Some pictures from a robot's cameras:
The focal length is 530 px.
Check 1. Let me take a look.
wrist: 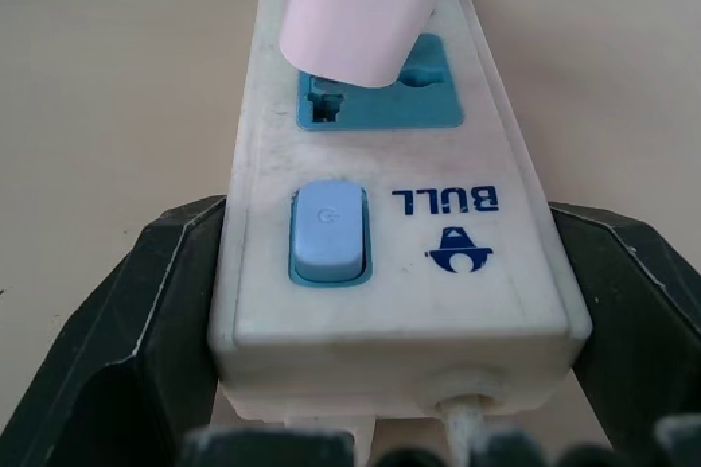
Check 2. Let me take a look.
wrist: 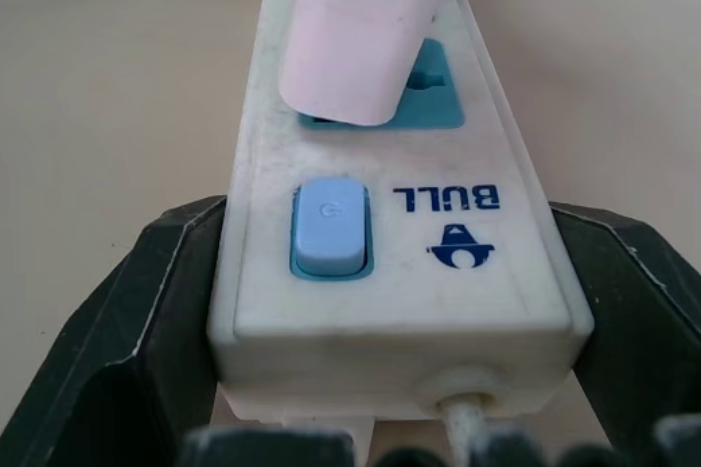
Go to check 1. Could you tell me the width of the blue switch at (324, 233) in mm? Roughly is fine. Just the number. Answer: 12
